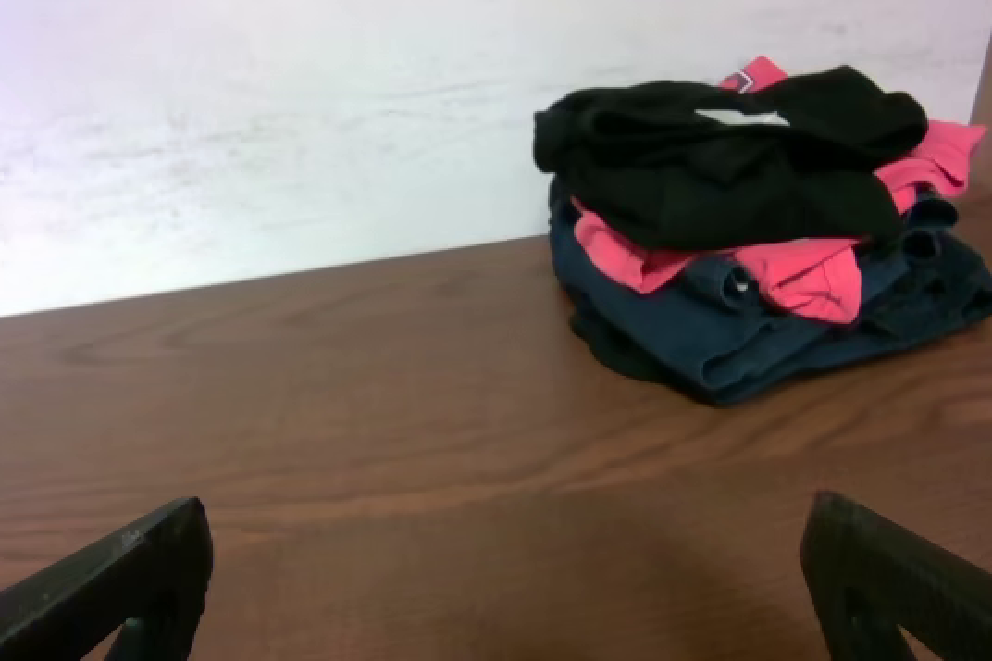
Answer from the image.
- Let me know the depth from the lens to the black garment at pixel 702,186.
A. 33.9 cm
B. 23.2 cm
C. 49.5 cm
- A. 33.9 cm
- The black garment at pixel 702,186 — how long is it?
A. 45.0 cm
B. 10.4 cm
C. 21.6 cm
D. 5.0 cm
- C. 21.6 cm
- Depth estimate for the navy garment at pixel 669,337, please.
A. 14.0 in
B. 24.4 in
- A. 14.0 in
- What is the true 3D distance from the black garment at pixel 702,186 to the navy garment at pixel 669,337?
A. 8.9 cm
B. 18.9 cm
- A. 8.9 cm
